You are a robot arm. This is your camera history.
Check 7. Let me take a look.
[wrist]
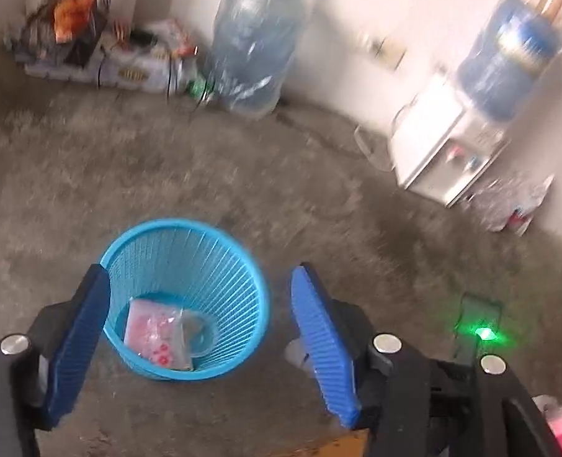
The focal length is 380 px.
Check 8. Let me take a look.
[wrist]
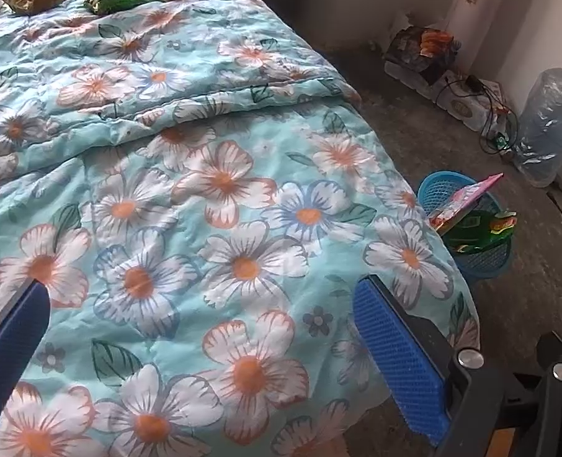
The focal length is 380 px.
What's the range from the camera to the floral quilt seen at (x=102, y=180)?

around 24.8 cm

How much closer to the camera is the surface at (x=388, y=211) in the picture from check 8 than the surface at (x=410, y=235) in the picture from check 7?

87.6 cm

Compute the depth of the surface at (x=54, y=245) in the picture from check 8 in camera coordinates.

around 21.0 cm

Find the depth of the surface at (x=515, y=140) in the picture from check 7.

around 124.9 cm

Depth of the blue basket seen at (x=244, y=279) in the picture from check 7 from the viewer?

around 60.9 cm

